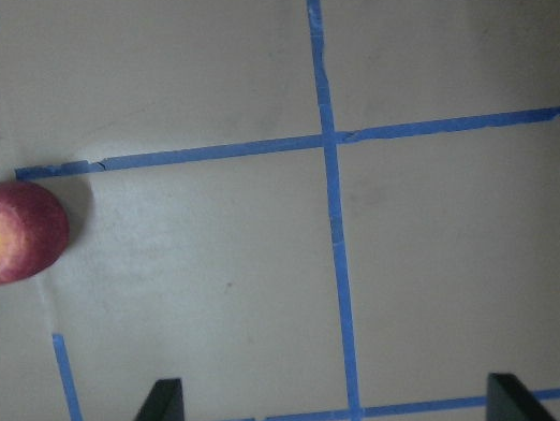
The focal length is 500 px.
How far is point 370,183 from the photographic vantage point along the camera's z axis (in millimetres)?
389

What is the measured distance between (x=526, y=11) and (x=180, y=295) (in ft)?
1.130

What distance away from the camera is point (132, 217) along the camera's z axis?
1.323ft

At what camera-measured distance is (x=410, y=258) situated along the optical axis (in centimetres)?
40.2

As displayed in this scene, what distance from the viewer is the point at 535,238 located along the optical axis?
395 mm

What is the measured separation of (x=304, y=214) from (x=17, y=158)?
0.229m

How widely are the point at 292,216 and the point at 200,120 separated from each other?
10.3 cm

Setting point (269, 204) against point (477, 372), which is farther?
point (477, 372)

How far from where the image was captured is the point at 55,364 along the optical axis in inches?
17.16

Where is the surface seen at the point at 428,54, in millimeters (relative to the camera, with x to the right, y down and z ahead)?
(110, -116, 366)

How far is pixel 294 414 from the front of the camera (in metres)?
0.438

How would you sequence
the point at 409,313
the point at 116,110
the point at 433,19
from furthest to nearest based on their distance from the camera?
the point at 409,313 > the point at 116,110 > the point at 433,19

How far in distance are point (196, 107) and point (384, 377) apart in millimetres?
273

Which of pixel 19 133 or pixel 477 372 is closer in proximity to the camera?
pixel 19 133

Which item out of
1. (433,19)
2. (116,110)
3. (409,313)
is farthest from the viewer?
(409,313)

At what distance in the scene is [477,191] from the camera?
0.388 meters

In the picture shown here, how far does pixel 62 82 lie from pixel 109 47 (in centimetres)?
4.5

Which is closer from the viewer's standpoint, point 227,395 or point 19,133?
point 19,133

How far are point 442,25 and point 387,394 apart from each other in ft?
0.998

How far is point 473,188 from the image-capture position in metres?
0.387

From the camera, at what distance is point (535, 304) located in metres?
0.408

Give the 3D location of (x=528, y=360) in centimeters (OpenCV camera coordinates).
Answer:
(21.1, 12.8, 41.9)

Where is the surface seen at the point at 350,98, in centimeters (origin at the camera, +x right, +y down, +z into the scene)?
(5.3, -8.5, 37.5)
